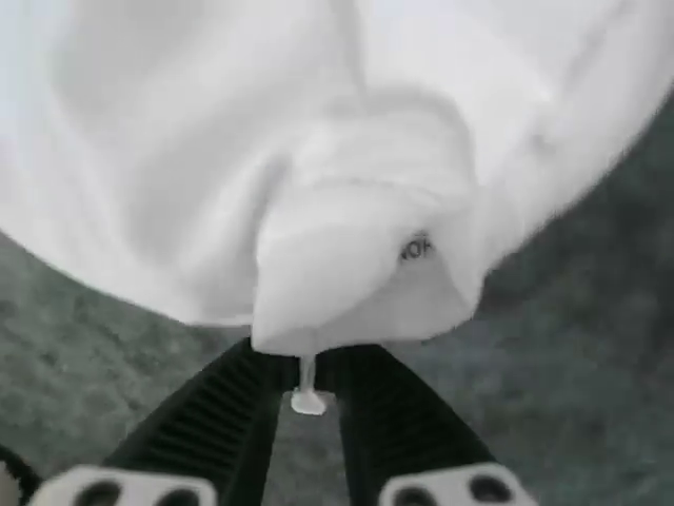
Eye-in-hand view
From the viewpoint of this photo, the spot at pixel (297, 459) is 18.0 cm away.
Measured from the camera, the closer of the spot at pixel (115, 344) and the spot at pixel (98, 480) is the spot at pixel (98, 480).
The spot at pixel (229, 406) lies at roughly 9.5 cm from the camera.
